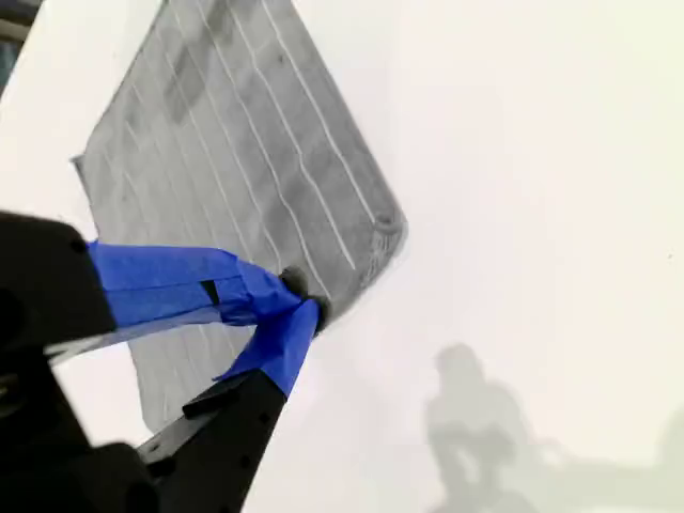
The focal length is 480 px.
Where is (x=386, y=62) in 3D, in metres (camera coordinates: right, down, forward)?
(0.023, -0.108, 0.270)

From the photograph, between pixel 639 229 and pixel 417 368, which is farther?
pixel 417 368

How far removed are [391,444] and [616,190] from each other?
158mm

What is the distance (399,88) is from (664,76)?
4.91 inches

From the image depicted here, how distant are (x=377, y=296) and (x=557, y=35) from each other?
0.148 meters

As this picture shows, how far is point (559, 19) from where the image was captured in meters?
0.207

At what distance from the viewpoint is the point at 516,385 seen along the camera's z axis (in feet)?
0.689

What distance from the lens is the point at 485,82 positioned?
22.8cm

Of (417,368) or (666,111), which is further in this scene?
(417,368)

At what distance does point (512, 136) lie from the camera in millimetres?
218

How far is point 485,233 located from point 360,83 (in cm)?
12.1

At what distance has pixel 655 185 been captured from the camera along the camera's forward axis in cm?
17.9

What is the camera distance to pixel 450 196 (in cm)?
23.8

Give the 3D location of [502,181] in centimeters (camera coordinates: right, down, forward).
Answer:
(7.1, -3.4, 22.0)

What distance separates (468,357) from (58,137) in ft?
1.978

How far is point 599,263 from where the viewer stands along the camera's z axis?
19.1 centimetres

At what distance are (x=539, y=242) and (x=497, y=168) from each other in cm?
4.0

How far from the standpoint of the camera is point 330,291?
0.275 m

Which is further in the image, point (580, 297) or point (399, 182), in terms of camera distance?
point (399, 182)

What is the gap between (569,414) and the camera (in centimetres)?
19.6

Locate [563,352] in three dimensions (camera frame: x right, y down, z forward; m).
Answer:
(0.089, 0.039, 0.198)
